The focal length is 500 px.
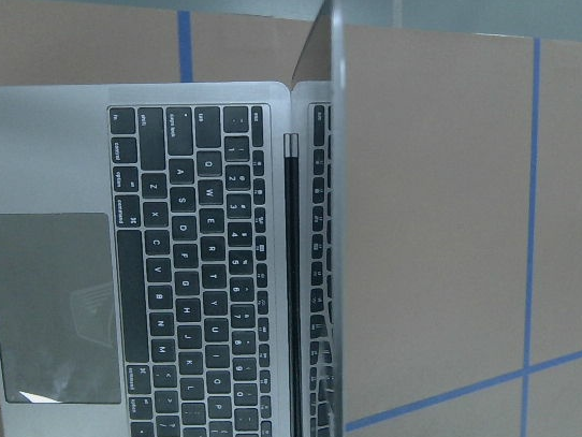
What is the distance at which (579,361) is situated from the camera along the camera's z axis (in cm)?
62.9

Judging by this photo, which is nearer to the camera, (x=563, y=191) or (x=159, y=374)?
(x=159, y=374)

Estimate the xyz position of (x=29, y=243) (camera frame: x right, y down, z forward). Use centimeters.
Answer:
(-18.3, 1.7, 35.3)

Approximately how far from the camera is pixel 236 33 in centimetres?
40.7

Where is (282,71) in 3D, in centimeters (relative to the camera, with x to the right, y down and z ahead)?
(-0.7, -12.7, 42.7)

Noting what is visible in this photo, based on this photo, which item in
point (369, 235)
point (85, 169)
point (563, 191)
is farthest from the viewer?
point (563, 191)

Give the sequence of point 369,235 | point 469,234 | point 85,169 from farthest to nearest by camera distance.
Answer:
point 469,234, point 369,235, point 85,169

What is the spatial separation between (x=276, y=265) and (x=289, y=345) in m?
0.059

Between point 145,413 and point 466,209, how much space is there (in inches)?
14.35

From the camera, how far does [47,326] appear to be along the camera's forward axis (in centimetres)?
36.4

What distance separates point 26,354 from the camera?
1.203ft

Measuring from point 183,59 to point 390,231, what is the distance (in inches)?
9.92

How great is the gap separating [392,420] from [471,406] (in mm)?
108

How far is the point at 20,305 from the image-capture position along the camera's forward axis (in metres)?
0.360

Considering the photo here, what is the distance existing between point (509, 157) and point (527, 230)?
90 mm

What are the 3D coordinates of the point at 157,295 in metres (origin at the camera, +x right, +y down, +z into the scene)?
(-0.096, 0.056, 0.363)

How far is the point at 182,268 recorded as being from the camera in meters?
0.360

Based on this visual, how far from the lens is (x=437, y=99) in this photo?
0.491 meters

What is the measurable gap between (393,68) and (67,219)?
313mm

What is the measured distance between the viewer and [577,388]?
63.5cm

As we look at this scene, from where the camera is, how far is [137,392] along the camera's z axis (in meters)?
0.375

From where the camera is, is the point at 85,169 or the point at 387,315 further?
the point at 387,315

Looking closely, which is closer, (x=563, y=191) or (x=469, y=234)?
(x=469, y=234)
